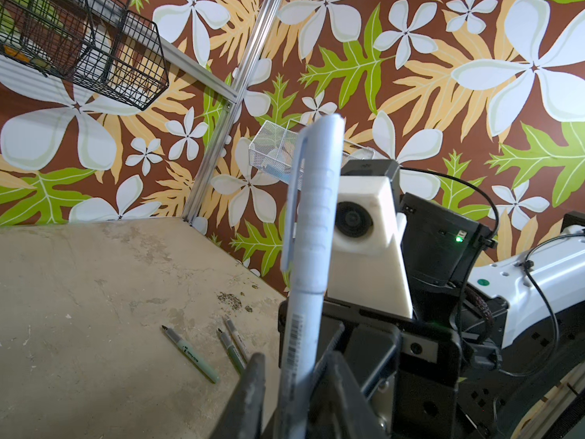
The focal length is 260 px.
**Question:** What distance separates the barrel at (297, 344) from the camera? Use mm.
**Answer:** Looks like 90 millimetres.

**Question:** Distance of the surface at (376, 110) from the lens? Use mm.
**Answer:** That's 654 millimetres.

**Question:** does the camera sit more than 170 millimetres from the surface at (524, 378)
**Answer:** Yes

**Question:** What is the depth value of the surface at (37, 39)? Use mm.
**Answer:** I'd say 395 millimetres.

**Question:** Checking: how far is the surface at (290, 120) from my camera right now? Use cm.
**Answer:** The depth is 74.8 centimetres.

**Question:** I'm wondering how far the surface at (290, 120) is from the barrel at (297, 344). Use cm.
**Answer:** I'd say 72.4 centimetres.

